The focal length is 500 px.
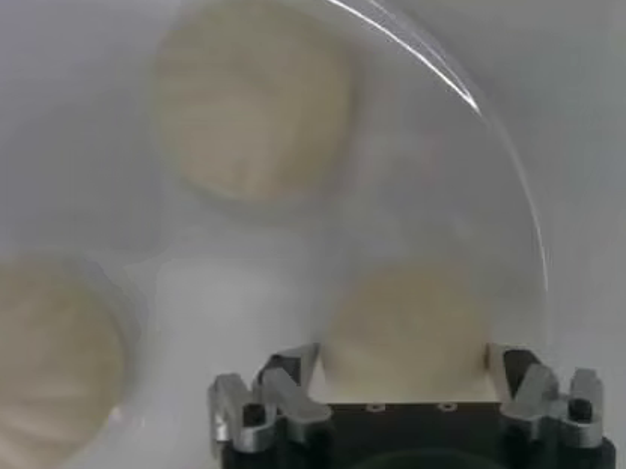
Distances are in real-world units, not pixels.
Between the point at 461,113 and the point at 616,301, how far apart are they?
0.135m

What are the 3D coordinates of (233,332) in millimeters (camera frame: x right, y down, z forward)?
(-38, 49, 252)

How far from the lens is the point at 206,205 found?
8.86 inches

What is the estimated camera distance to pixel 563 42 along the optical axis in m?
0.240

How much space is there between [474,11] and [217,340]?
20.5 centimetres

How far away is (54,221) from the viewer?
25.3 cm

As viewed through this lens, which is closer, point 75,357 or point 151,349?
point 75,357

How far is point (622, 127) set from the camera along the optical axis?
0.808 feet

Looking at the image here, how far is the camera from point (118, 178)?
0.236 meters

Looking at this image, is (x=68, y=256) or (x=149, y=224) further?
(x=68, y=256)

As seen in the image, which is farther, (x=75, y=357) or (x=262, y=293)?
(x=262, y=293)

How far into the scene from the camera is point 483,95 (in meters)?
0.235

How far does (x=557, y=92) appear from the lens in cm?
24.1

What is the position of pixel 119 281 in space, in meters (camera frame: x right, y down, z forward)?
(-0.084, 0.021, 0.231)

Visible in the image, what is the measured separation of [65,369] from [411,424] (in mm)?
167

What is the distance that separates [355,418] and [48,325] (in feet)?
0.523

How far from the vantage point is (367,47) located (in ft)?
0.727

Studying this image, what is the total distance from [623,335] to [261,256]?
201 mm

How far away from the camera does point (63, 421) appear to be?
23.9 cm

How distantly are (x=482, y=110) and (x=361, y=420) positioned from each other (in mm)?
158

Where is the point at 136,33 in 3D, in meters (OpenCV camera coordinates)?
(-0.081, -0.093, 0.244)
